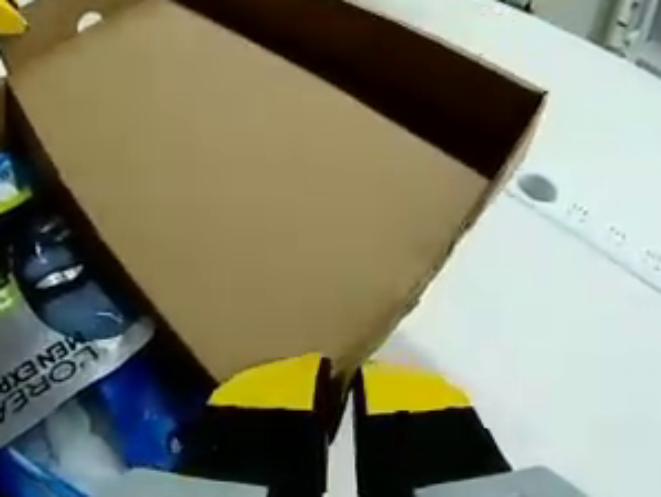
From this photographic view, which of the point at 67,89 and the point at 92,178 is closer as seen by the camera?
the point at 92,178

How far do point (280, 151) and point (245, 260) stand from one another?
58 millimetres

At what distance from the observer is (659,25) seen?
53.45 inches

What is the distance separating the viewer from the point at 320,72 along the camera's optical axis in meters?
0.24

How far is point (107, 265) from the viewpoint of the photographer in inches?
7.71

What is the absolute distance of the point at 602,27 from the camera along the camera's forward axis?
2.57 metres

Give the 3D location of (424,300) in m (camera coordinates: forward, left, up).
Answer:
(0.298, -0.060, -0.035)

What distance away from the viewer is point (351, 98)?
22.5 cm

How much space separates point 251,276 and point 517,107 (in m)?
0.13

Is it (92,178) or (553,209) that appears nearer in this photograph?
(92,178)

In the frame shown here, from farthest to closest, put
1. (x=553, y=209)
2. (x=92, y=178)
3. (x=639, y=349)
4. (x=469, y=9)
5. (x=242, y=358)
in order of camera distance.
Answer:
1. (x=469, y=9)
2. (x=553, y=209)
3. (x=639, y=349)
4. (x=92, y=178)
5. (x=242, y=358)

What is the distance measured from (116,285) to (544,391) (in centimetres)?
24.2

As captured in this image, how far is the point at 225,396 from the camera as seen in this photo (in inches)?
3.78

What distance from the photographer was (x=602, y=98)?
1.861ft

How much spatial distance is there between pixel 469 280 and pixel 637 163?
12.41 inches

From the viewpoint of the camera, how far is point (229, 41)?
26.4 cm

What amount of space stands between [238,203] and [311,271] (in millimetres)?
47

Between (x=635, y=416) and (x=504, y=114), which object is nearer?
(x=504, y=114)

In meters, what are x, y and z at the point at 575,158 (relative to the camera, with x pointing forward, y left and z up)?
(0.441, -0.259, 0.086)

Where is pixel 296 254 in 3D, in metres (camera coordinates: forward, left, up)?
(0.182, 0.013, -0.002)

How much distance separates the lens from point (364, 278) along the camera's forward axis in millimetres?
175

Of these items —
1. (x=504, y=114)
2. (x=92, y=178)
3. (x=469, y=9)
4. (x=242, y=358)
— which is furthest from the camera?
(x=469, y=9)

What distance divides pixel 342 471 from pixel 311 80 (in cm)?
20.2
